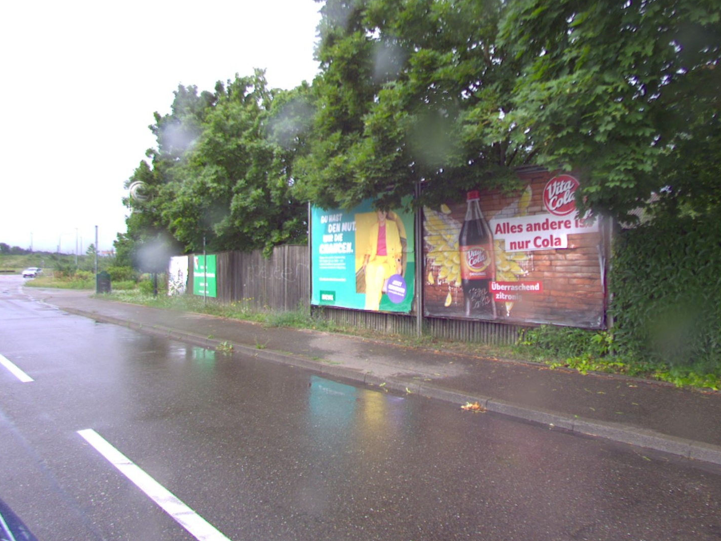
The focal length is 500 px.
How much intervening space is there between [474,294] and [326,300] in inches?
173

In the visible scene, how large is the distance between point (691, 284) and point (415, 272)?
4.87 meters

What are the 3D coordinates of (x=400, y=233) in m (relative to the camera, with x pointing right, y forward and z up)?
(0.83, 10.30, 0.73)

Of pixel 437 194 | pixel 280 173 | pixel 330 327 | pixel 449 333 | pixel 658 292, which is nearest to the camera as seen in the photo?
pixel 658 292

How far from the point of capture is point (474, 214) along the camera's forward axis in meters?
8.89

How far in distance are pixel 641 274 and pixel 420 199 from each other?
3.59 m

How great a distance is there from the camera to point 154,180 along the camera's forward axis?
23759 mm

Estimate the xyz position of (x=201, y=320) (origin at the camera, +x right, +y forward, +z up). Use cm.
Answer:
(-444, 1446, -135)

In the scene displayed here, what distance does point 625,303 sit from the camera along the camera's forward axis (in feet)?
22.6

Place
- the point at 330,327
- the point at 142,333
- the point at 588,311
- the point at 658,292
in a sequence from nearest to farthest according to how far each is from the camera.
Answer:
the point at 658,292
the point at 588,311
the point at 330,327
the point at 142,333

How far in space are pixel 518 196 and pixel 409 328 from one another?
3537 mm

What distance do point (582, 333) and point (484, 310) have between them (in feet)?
6.11

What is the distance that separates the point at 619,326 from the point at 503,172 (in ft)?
9.27

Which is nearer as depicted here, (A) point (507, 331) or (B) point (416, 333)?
(A) point (507, 331)

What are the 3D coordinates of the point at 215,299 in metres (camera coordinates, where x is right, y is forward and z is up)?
(-5.12, 18.24, -1.01)

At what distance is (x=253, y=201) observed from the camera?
47.0ft

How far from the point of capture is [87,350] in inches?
390

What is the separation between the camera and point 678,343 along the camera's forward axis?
20.9ft

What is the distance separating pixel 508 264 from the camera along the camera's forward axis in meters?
8.42

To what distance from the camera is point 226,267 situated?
57.2ft

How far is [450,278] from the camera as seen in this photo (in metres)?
9.33

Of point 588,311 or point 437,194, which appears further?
point 437,194

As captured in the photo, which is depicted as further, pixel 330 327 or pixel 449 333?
pixel 330 327
